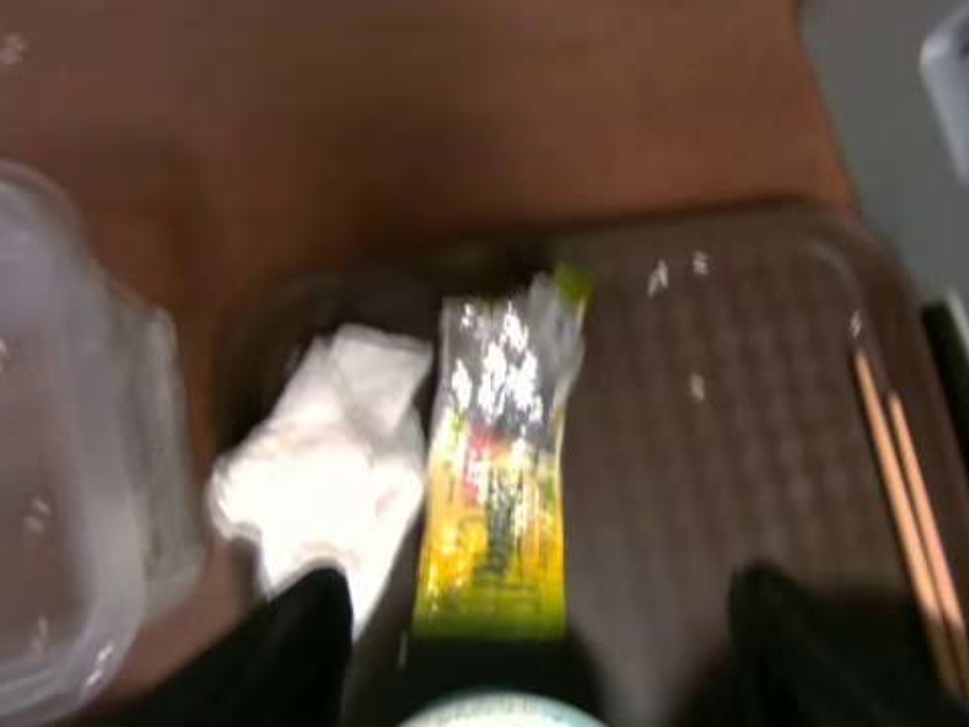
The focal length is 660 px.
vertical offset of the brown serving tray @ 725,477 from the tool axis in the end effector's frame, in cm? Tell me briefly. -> You'd move 9.5 centimetres down.
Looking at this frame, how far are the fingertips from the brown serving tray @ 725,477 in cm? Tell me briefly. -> roughly 20.2 centimetres
